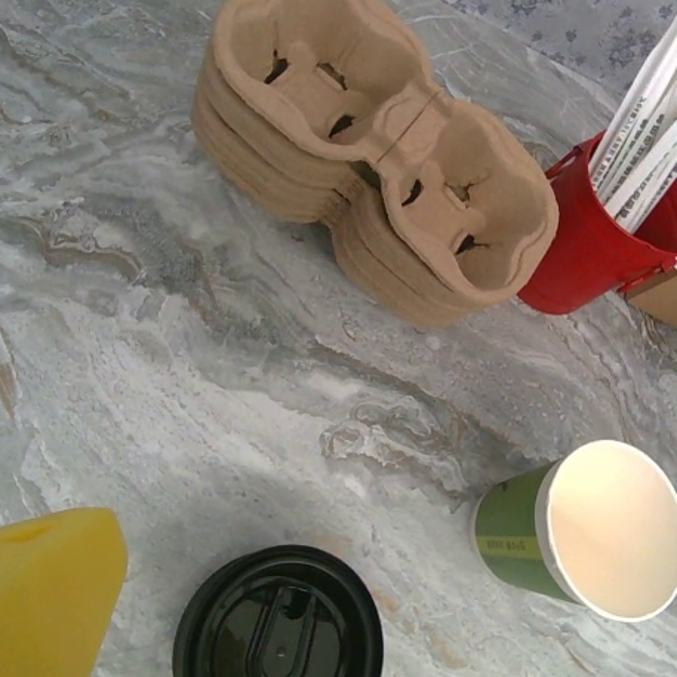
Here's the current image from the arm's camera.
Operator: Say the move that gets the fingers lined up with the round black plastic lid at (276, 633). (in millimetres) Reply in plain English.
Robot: Aligning the claw with the round black plastic lid at (276, 633) in the gripper's frame takes 64 mm left and 185 mm down.
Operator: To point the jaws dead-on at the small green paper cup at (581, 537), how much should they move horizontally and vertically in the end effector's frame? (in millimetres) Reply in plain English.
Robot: To line the gripper up with the small green paper cup at (581, 537) in its own frame, it should move 99 mm right and 183 mm down.
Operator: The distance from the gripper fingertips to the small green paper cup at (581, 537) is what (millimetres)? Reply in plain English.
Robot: The separation between the fingertips and the small green paper cup at (581, 537) measures 275 mm.
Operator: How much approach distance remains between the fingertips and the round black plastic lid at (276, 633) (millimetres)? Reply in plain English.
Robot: Only counting the approach direction, the round black plastic lid at (276, 633) is forward of the fingertip plane by 118 mm.
